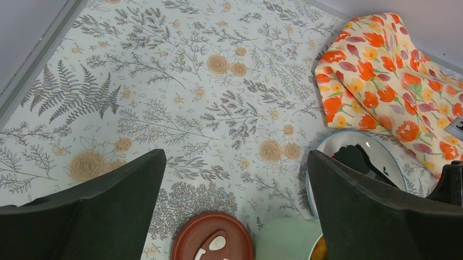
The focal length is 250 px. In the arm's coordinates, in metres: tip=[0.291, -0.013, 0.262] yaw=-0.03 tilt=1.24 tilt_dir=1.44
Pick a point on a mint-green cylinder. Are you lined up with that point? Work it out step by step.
Mint-green cylinder: pixel (288, 236)
Where the gripper would land if it went straight down: (193, 191)
Offset right in the picture ≈ 0.106 m
Offset up in the picture ≈ -0.058 m
Picture right, in the arm's axes = (cos(yaw), sin(yaw)) = (cos(-0.03), sin(-0.03)) = (1.000, -0.030)
Picture up, in the arm's axes = (-sin(yaw), cos(yaw)) = (0.030, 1.000)
Move = offset right × picture right + offset up × picture up = 0.106 × (1.000, -0.030) + (-0.058) × (0.030, 1.000) = (0.104, -0.061) m
New position = tip + move = (0.291, -0.013) + (0.104, -0.061) = (0.395, -0.074) m
Length of the move = √(0.104² + (-0.061)²) = 0.121 m
Lined up (within 0.02 m)? 0.121 ≥ 0.02, so no
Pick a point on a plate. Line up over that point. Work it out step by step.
Plate: pixel (344, 138)
Where the gripper would land if it went straight down: (193, 191)
Offset right in the picture ≈ 0.270 m
Offset up in the picture ≈ 0.101 m
Picture right, in the arm's axes = (cos(yaw), sin(yaw)) = (cos(-0.03), sin(-0.03)) = (1.000, -0.030)
Picture up, in the arm's axes = (-sin(yaw), cos(yaw)) = (0.030, 1.000)
Move = offset right × picture right + offset up × picture up = 0.270 × (1.000, -0.030) + 0.101 × (0.030, 1.000) = (0.273, 0.093) m
New position = tip + move = (0.291, -0.013) + (0.273, 0.093) = (0.564, 0.080) m
Length of the move = √(0.273² + 0.093²) = 0.288 m
Lined up to begin with (within 0.02 m)? 0.288 ≥ 0.02, so no
